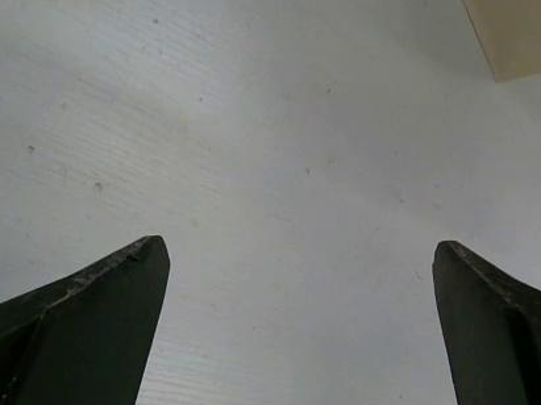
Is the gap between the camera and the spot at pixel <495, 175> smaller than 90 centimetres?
yes

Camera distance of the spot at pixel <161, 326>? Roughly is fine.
28 centimetres

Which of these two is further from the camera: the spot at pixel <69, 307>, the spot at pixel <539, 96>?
the spot at pixel <539, 96>

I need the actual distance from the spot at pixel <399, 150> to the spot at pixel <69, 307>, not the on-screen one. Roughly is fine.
30 centimetres

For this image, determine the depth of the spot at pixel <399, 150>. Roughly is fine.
36 centimetres

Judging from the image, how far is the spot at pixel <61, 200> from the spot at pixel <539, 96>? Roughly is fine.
40 centimetres

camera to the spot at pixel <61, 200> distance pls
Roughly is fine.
26 centimetres

